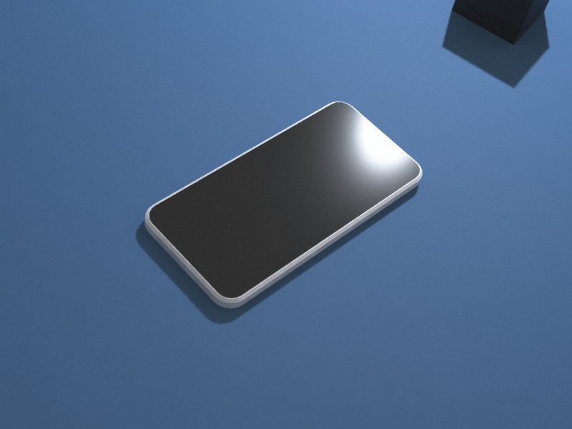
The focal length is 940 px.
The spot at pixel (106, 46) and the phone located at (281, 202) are 0.162 m apart.
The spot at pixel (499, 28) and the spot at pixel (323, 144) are 0.179 m apart.
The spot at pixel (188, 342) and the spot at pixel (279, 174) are 0.117 m apart.
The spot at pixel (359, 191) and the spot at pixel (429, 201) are 0.045 m apart.
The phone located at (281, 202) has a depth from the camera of 0.521 m.
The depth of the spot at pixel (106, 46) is 0.587 m.
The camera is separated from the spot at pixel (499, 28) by 0.647 m.
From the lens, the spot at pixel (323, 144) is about 0.552 m away.
